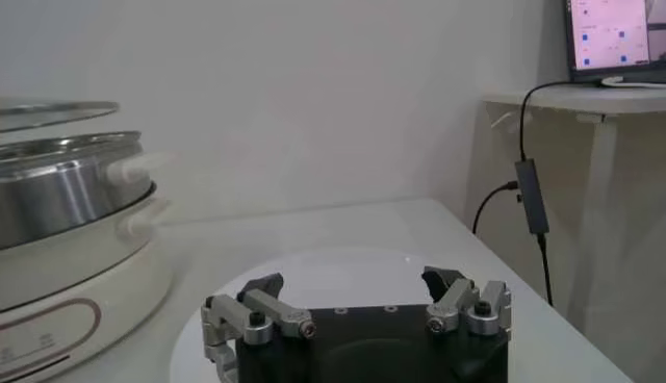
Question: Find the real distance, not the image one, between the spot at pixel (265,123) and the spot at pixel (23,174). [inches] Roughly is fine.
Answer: 17 inches.

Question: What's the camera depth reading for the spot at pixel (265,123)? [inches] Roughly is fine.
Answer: 28 inches.

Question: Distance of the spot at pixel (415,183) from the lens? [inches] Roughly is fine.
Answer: 30 inches.

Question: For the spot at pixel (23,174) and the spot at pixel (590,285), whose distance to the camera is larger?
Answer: The spot at pixel (590,285).

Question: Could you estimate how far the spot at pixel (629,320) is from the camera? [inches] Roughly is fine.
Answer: 27 inches.

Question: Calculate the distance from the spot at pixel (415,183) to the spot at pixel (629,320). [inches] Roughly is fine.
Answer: 20 inches.

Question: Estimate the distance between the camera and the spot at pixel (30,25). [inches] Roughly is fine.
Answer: 24 inches.

